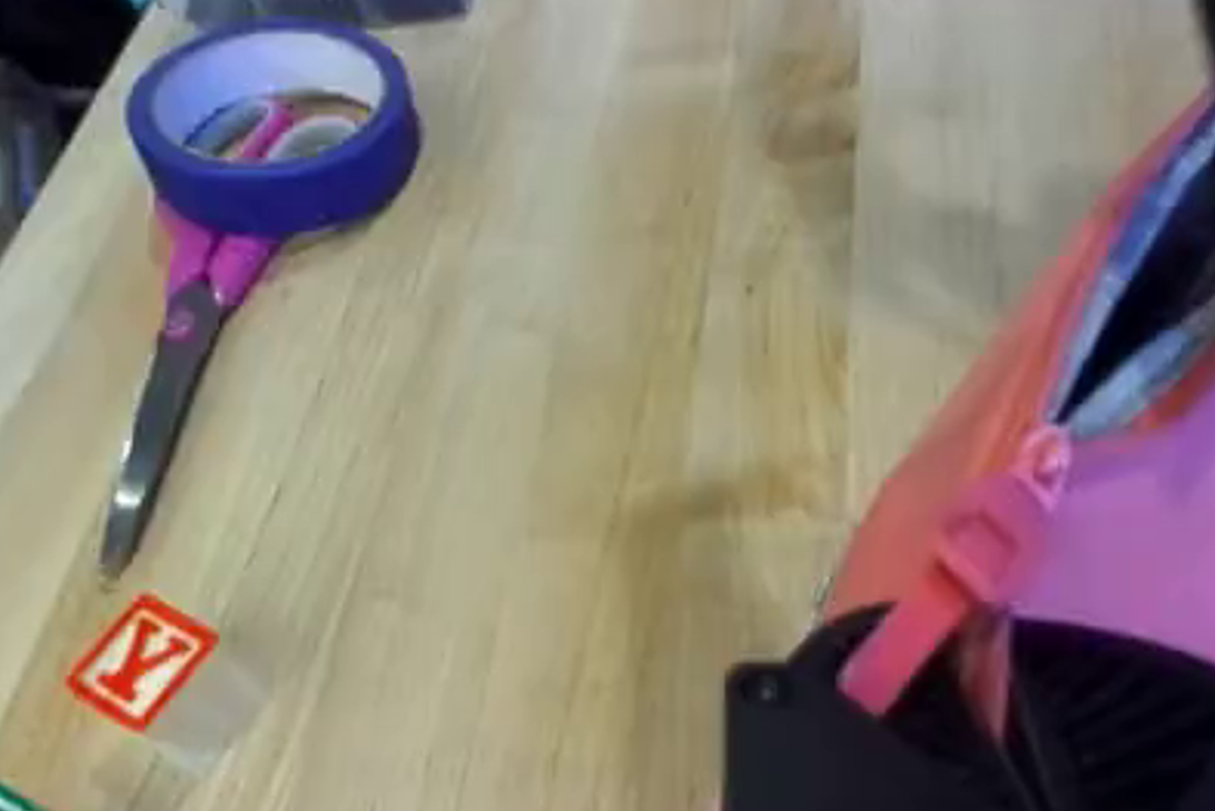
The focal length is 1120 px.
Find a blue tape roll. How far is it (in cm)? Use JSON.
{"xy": [251, 63], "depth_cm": 42.4}
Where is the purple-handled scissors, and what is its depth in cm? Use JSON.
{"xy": [214, 257], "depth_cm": 38.8}
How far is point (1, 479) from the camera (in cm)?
36.1
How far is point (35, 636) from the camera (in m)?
0.33
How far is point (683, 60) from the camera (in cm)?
43.1
